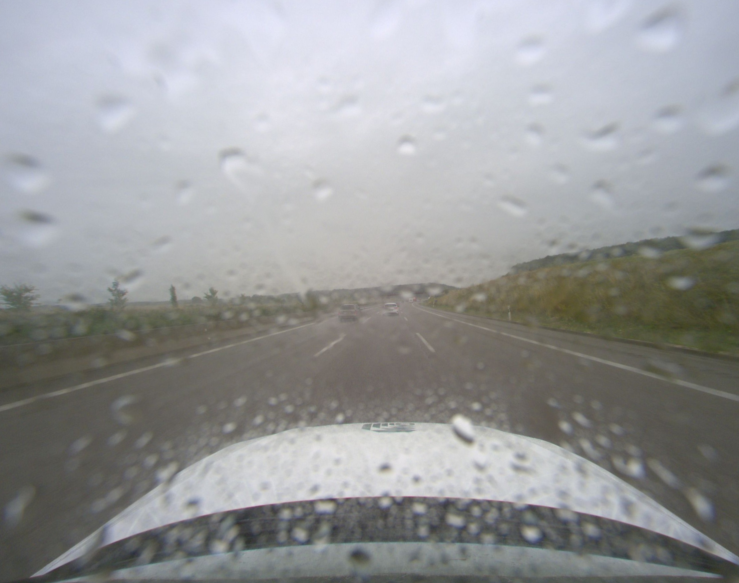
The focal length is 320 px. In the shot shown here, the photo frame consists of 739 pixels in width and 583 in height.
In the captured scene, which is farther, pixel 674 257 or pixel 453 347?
pixel 674 257

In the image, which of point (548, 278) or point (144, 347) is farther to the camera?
point (548, 278)

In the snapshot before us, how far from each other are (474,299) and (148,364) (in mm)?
46308

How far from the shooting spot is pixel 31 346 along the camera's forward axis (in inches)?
267

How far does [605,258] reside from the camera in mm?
26544

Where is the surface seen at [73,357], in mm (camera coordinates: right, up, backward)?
(-6650, -1472, -7549)

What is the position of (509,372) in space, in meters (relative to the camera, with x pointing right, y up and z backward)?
(2.98, -1.70, -6.69)

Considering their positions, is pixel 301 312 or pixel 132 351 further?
pixel 301 312

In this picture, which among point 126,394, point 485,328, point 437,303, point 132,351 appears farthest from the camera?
point 437,303

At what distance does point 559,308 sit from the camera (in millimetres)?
22119

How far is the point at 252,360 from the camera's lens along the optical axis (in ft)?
28.7

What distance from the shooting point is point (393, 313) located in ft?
112

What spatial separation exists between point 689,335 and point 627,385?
9.53 metres

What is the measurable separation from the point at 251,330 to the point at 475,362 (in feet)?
40.3

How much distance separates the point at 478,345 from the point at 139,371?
9567 millimetres

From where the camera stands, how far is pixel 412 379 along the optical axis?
6.31m

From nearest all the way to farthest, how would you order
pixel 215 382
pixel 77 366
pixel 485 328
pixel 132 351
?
pixel 215 382 → pixel 77 366 → pixel 132 351 → pixel 485 328

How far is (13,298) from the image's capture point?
29.6 m

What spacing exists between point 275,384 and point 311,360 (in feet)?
8.11

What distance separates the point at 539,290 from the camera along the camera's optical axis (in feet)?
96.5

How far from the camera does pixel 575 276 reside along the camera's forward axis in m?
26.0

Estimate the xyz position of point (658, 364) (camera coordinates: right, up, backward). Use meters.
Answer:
(6.56, -1.63, -6.97)

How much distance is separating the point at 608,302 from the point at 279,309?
20.8 m
